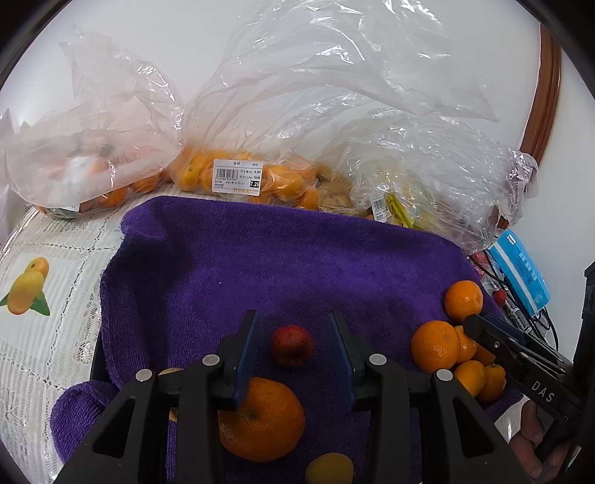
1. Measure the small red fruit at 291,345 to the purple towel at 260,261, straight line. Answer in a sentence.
The direct distance between the small red fruit at 291,345 and the purple towel at 260,261 works out to 0.082 m.
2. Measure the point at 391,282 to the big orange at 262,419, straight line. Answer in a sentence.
The direct distance between the point at 391,282 and the big orange at 262,419 works out to 0.173 m.
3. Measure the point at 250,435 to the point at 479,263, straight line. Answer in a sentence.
The direct distance between the point at 250,435 and the point at 479,263 works out to 0.363 m.
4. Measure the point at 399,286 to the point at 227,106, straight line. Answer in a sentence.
The direct distance between the point at 399,286 and the point at 227,106 works out to 0.211 m.
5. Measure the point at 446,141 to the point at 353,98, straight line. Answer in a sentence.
The direct distance between the point at 446,141 and the point at 353,98 works out to 0.093 m.
